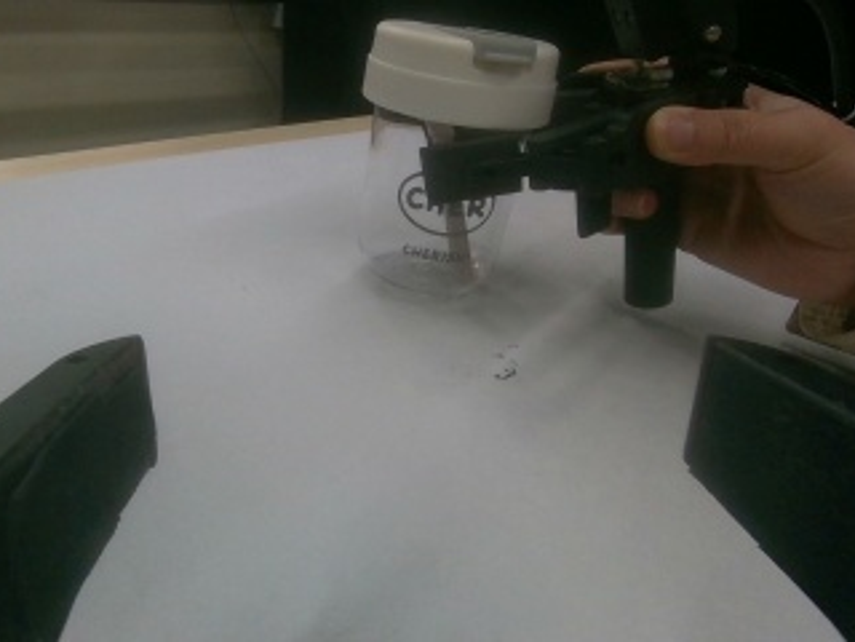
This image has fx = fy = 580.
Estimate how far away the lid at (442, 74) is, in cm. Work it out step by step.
Real span ≈ 7.5 cm
Opposite edges: (366, 63), (554, 90)
Span in the image = √((554 − 366)² + (90 − 63)²) = 190 px
Depth = focal length × real span ÷ span in the image = 580 × 7.5 ÷ 190 = 22.9 cm
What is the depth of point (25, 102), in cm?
135.6
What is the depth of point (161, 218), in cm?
33.5
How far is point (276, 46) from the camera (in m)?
1.764
